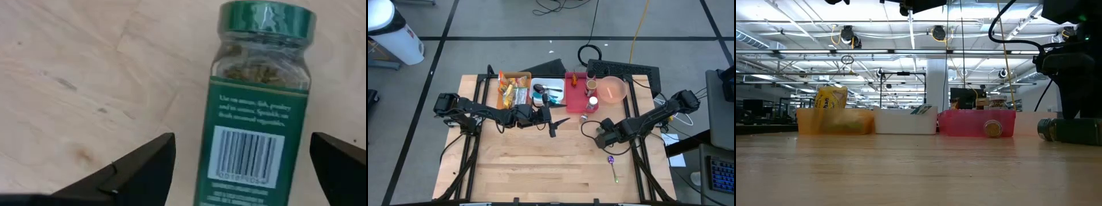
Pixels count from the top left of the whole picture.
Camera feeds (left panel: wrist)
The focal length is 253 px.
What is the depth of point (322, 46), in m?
0.147
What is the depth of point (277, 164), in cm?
10.2
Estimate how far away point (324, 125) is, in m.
0.152
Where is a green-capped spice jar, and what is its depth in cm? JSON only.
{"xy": [257, 116], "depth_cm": 10.2}
